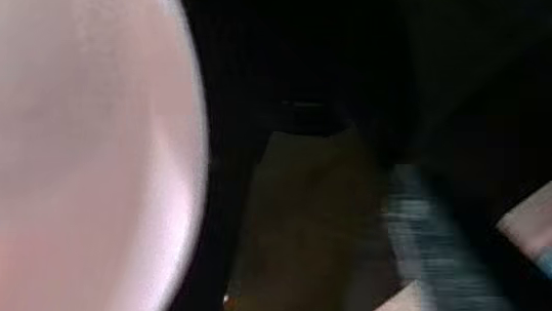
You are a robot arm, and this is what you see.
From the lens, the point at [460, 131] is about 0.140 metres away.
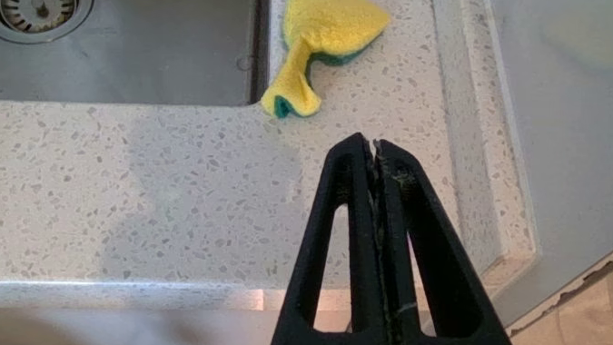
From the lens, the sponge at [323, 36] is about 0.323 metres away.
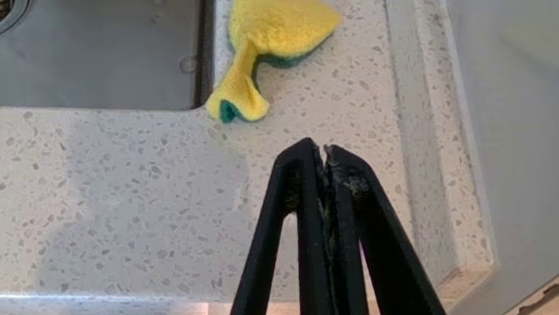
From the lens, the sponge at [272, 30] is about 0.326 metres away.
